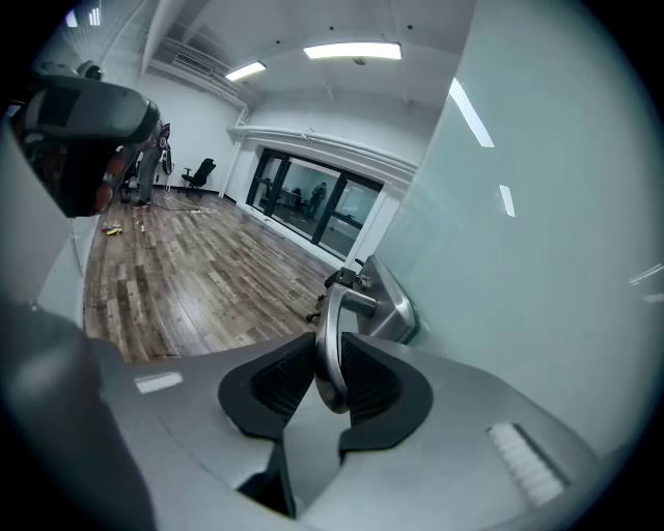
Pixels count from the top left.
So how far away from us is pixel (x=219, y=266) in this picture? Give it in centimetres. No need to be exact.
about 127 cm
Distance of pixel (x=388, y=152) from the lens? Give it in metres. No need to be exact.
about 1.72 m
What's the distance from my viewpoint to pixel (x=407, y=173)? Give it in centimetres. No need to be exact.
about 182 cm
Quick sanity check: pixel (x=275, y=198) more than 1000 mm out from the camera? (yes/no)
yes
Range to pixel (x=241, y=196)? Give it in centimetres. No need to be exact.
about 278 cm
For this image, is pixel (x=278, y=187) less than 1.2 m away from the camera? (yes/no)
no
